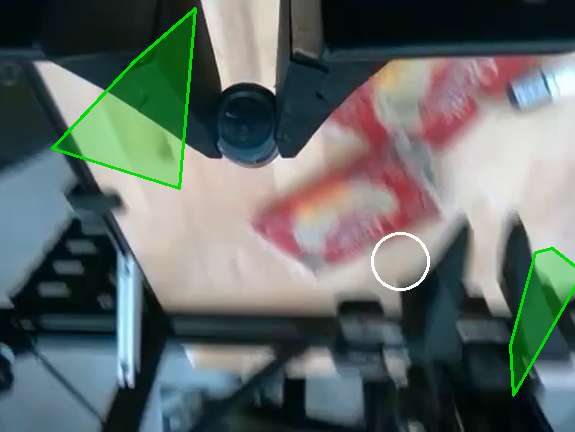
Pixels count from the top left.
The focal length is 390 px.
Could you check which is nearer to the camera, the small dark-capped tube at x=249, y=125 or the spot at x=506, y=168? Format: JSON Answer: {"answer": "small dark-capped tube at x=249, y=125"}
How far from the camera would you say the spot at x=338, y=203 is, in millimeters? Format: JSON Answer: {"answer_mm": 362}
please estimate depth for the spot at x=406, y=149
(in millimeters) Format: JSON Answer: {"answer_mm": 323}
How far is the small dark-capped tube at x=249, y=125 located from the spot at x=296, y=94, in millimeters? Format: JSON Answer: {"answer_mm": 24}
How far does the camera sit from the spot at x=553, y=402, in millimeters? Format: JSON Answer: {"answer_mm": 2388}
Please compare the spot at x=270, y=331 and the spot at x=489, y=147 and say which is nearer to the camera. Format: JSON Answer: {"answer": "spot at x=489, y=147"}
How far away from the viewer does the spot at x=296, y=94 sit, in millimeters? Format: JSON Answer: {"answer_mm": 69}
